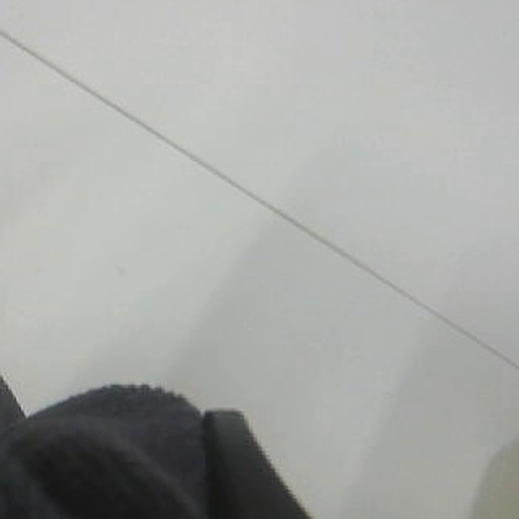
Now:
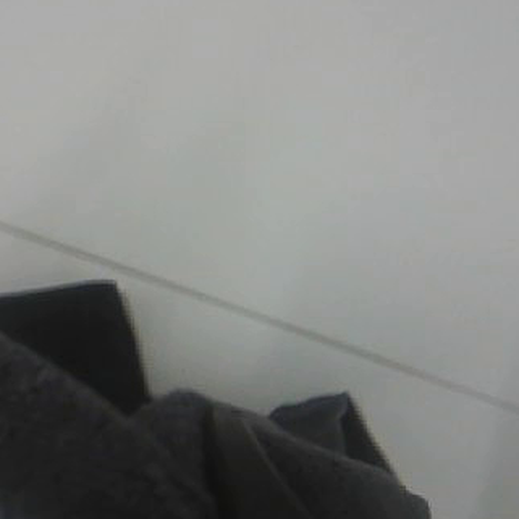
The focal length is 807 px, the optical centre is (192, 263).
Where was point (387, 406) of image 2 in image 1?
[347, 295]
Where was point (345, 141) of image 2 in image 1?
[362, 81]
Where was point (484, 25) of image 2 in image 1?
[497, 19]
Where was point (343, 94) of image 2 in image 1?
[369, 42]
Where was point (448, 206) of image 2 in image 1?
[432, 156]
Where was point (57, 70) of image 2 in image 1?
out of view
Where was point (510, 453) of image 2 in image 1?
[433, 353]
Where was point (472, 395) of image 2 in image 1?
[415, 304]
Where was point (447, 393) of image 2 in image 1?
[396, 297]
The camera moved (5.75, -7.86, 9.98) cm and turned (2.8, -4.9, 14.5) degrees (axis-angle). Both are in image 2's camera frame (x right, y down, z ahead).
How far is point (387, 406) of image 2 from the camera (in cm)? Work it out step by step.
In image 1: (347, 295)
Lens distortion: small
With the camera's turn undone = (347, 295) rotated by (-2.8, 4.9, -14.5) degrees = (428, 286)
Shift in y = 286 − 406 = -120 px
Pixels from centre = 286 − 263 = 23 px
Depth = (focal length × move down − pixels from centre × move ahead) ÷ shift = (807 × (-7.86) − 23 × 9.98) ÷ (-120) = (-6343.02 − 229.54) ÷ (-120) = -6572.56 ÷ (-120) = 54.8 cm
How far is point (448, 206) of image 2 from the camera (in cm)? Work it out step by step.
In image 1: (432, 156)
Lens distortion: small
With the camera's turn undone = (432, 156) rotated by (-2.8, 4.9, -14.5) degrees = (476, 127)
Shift in y = 127 − 206 = -79 px
Pixels from centre = 127 − 263 = -136 px
Depth = (focal length × move down − pixels from centre × move ahead) ÷ shift = (807 × (-7.86) − (-136) × 9.98) ÷ (-79) = (-6343.02 − (-1357.28)) ÷ (-79) = -4985.74 ÷ (-79) = 63.1 cm
